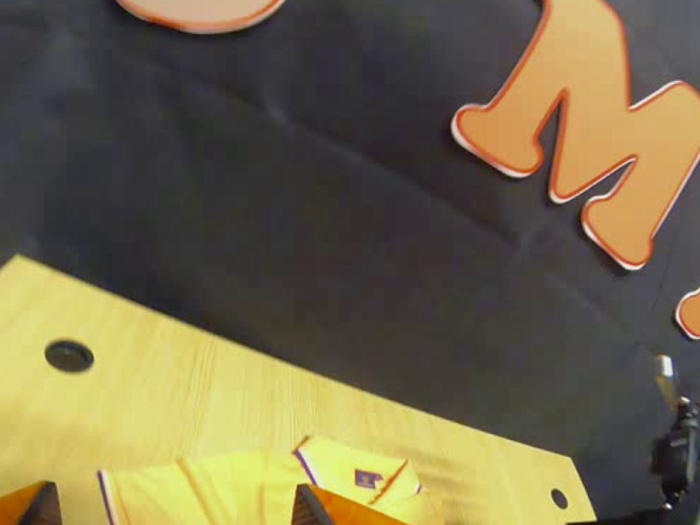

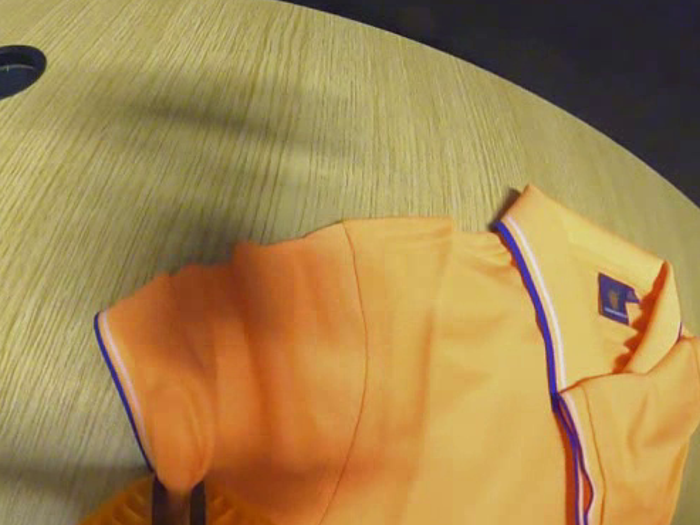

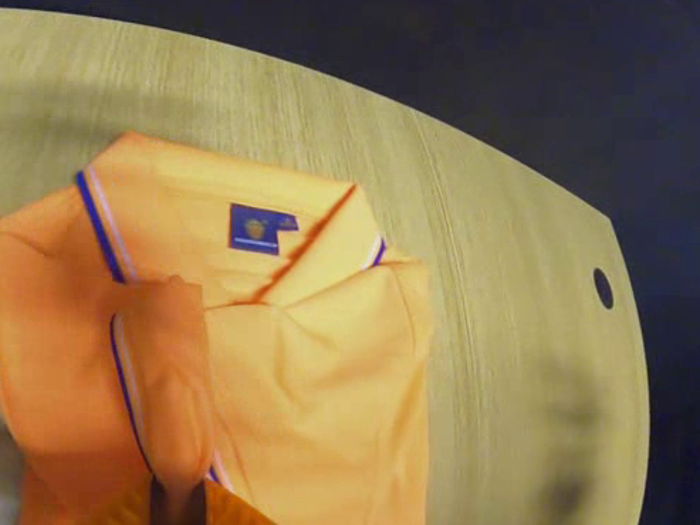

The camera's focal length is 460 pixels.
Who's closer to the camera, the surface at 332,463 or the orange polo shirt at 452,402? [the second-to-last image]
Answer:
surface at 332,463
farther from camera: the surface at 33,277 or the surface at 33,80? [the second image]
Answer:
surface at 33,80
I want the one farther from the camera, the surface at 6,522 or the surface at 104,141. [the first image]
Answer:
surface at 104,141
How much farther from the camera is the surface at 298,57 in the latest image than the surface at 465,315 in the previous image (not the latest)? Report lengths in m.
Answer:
0.119
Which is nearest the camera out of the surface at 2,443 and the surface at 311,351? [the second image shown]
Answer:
surface at 2,443
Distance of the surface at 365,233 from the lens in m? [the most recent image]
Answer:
0.251
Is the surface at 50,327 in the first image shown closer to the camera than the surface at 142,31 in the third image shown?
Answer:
No
